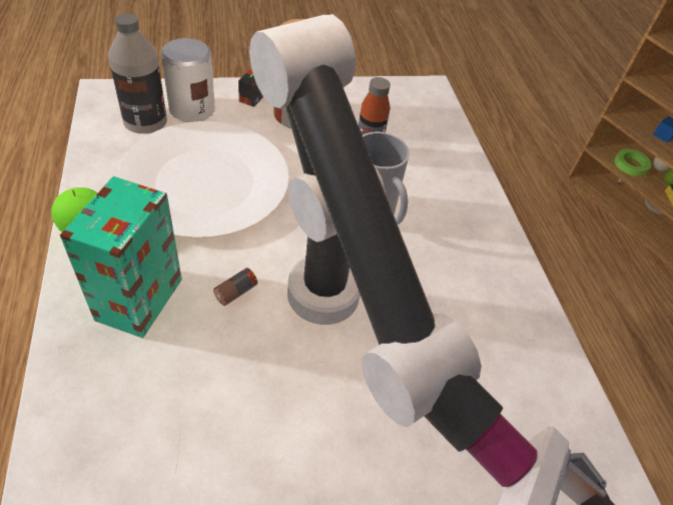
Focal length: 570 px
Is the bottle at column 136, row 78 nearer than 1600 millimetres to the camera or not? Answer yes or no.
=> yes
Which is closer to where the photo was taken from, the surface at column 347, row 483 or the can at column 188, row 79?
=> the surface at column 347, row 483
How far off is the surface at column 499, row 175 from whoever took this picture?
=> ~2128 millimetres
Where along the depth axis is the surface at column 165, row 228, counting from the camera?
=> ~638 millimetres
From where this photo was taken, how far away is the box at column 124, row 255?
=> ~567 millimetres
the camera and the plate at column 209, row 175 less than 2000 millimetres apart? Answer yes or no.
=> yes
What's the depth to the surface at column 233, row 178?
=> ~852 millimetres
need distance the surface at column 499, row 175 to the can at column 188, row 79
=> ~1508 millimetres
